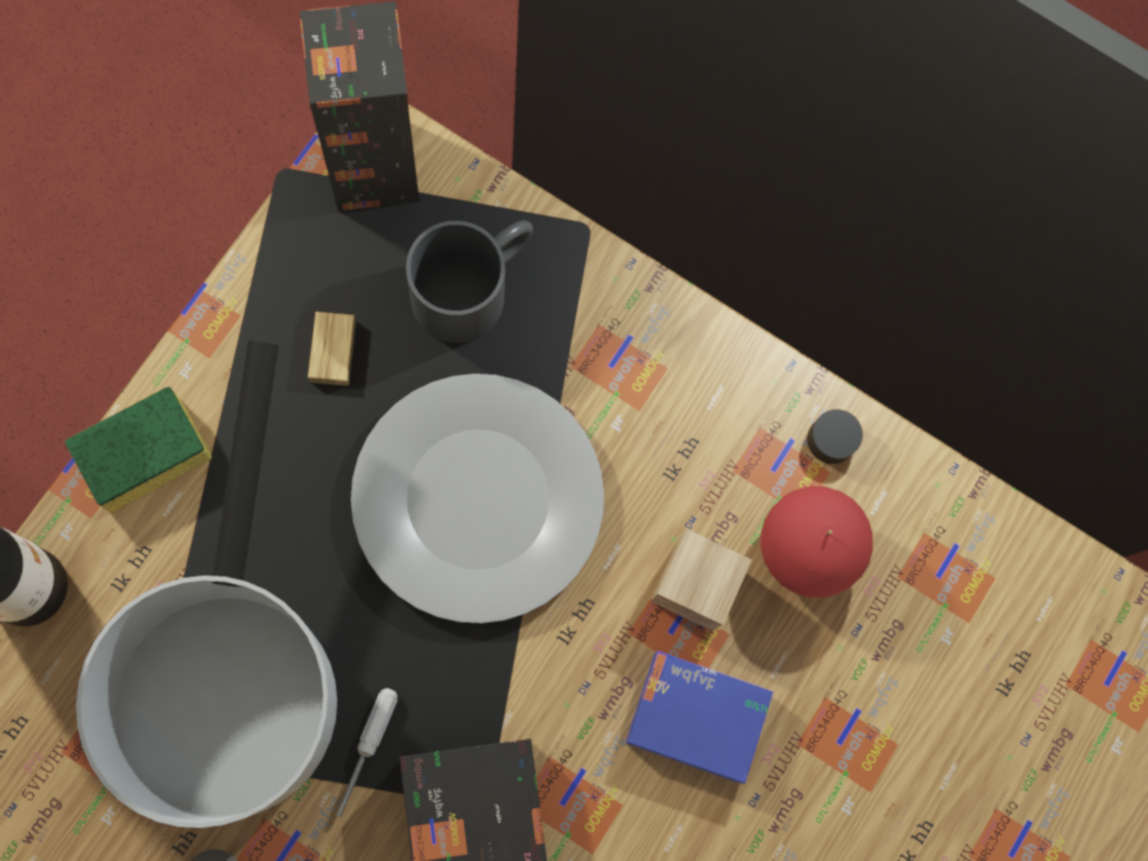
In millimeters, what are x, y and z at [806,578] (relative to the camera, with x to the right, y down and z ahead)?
(170, 108, 1137)

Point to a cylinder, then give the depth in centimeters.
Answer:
[834, 436], 120.3 centimeters

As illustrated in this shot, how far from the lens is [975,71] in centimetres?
124.6

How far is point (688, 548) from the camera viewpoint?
114.8 cm

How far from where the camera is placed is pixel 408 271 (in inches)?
45.56

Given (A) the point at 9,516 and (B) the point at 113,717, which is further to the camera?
(A) the point at 9,516

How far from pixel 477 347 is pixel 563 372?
0.07 m

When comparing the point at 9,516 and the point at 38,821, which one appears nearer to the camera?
the point at 38,821

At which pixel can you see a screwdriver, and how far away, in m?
(371,737), 1.145 m

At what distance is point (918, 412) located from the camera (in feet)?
6.47

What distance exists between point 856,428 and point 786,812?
0.974ft

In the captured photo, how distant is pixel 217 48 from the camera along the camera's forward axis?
7.366 feet

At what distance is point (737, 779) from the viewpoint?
1140 millimetres

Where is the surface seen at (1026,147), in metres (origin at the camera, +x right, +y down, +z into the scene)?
(0.378, -0.236, 1.299)

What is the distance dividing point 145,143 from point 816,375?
1310 millimetres

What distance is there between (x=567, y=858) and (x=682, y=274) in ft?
3.40

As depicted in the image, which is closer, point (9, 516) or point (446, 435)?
point (446, 435)

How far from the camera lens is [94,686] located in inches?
42.89

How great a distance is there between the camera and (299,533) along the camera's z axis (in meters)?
1.19
